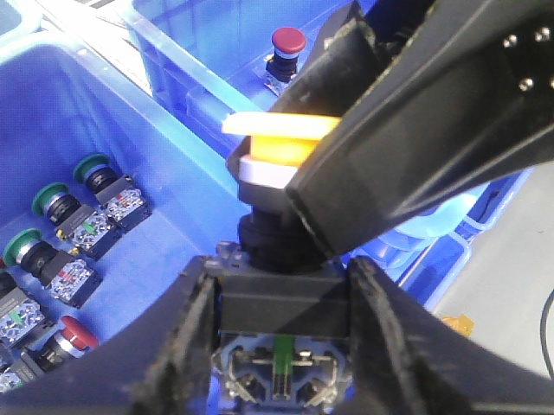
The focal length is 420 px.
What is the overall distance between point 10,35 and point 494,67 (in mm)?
356

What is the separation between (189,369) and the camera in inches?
3.30

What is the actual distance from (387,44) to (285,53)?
1.149 feet

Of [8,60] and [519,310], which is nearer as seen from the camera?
[8,60]

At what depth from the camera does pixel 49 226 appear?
1.354ft

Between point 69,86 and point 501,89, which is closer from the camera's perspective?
point 501,89

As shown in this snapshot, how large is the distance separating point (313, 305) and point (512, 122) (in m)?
0.062

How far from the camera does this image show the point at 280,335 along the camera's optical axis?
10.8 centimetres

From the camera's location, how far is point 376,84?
9.1 centimetres

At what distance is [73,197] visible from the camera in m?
0.404

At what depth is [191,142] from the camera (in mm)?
284

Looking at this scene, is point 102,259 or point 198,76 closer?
point 198,76

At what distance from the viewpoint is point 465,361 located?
0.069 meters

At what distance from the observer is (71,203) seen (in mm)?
396

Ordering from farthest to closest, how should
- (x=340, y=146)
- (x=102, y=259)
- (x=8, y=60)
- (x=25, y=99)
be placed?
(x=102, y=259) → (x=25, y=99) → (x=8, y=60) → (x=340, y=146)

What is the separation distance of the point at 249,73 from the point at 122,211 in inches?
9.82

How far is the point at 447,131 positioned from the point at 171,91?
34.0cm

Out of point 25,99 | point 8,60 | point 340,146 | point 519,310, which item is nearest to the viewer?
point 340,146

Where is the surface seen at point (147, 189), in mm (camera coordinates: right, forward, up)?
(-125, 408, -2)

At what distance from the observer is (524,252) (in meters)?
1.286

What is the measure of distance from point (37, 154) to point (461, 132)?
1.277ft

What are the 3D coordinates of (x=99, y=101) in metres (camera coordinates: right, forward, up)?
(-0.142, 0.340, 0.069)

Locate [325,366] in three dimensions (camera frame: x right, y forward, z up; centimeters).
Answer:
(1.2, 11.2, -4.7)
